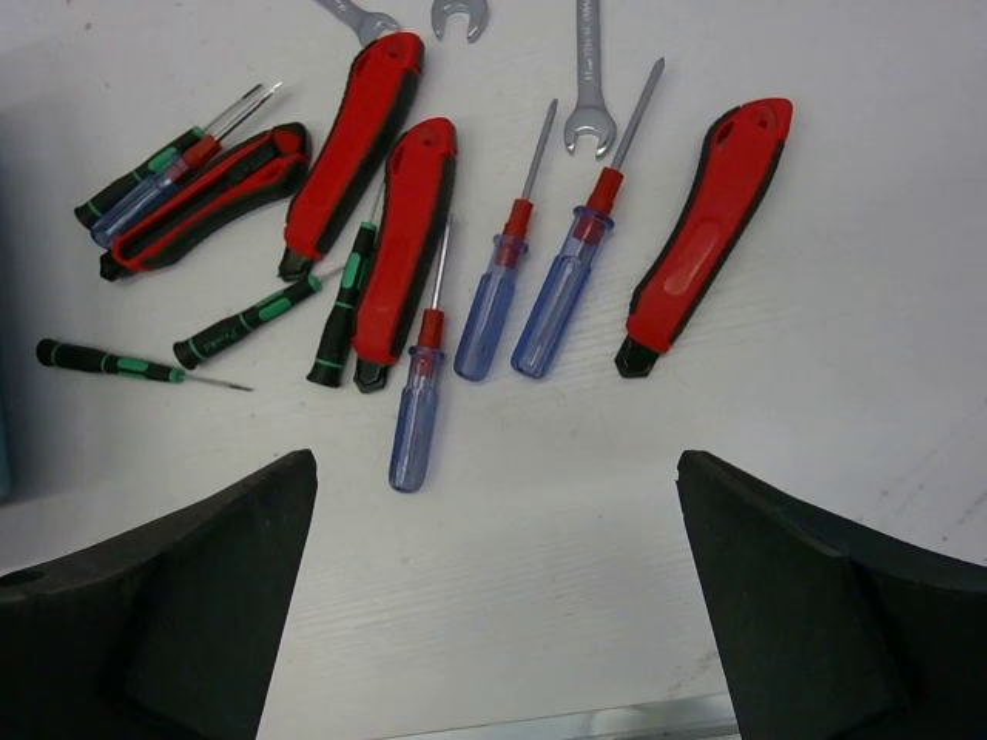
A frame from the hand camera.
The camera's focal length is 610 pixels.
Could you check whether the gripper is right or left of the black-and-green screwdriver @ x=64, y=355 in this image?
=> Right
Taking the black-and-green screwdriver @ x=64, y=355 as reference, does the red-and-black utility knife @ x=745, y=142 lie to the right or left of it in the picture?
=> Right
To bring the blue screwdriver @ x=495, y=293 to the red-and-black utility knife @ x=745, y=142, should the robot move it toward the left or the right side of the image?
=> Right
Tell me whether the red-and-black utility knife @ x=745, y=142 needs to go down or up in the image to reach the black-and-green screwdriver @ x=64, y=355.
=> Down
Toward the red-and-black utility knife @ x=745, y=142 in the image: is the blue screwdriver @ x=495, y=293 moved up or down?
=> Up
